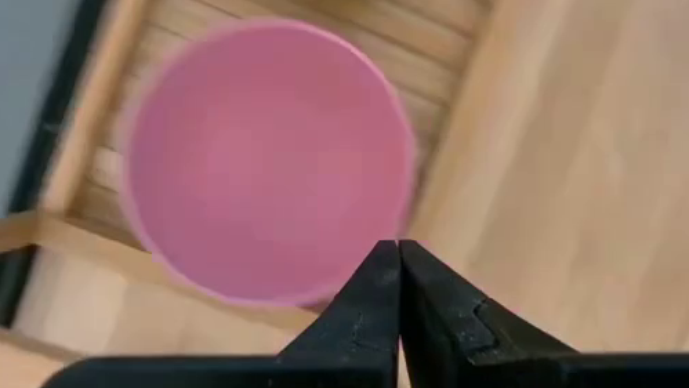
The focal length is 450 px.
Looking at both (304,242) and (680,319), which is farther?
(680,319)

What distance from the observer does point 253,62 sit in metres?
0.256

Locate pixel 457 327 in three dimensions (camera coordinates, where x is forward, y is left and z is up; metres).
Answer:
(0.064, -0.016, -0.019)

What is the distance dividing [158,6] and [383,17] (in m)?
0.155

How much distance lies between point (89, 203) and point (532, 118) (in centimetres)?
32.9

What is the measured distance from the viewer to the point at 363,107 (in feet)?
0.859

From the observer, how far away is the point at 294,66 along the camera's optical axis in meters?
0.262

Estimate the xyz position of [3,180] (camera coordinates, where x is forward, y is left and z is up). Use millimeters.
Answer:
(1074, 797, 33)

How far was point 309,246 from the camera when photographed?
0.847 ft

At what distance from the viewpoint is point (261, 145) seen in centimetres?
27.3

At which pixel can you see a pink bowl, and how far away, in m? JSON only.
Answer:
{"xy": [265, 158], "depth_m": 0.274}

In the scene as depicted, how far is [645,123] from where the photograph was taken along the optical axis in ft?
1.108

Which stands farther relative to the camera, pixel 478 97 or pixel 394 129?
pixel 478 97

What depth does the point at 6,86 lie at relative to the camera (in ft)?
3.410

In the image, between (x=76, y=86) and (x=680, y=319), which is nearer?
(x=76, y=86)

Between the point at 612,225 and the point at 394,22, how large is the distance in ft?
0.761

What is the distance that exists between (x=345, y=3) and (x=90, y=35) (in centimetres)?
17.3

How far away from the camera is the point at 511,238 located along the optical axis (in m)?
0.339
